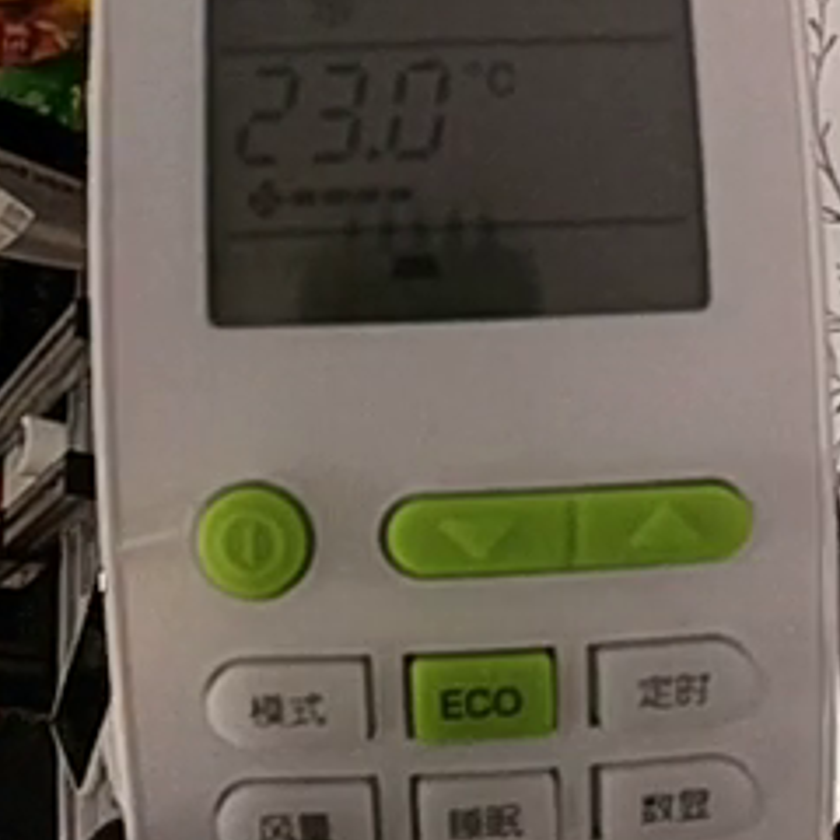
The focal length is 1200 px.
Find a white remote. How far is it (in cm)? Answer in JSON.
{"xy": [467, 505], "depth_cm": 8.5}
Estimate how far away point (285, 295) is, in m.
0.086
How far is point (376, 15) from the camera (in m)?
0.087
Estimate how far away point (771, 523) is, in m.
0.085
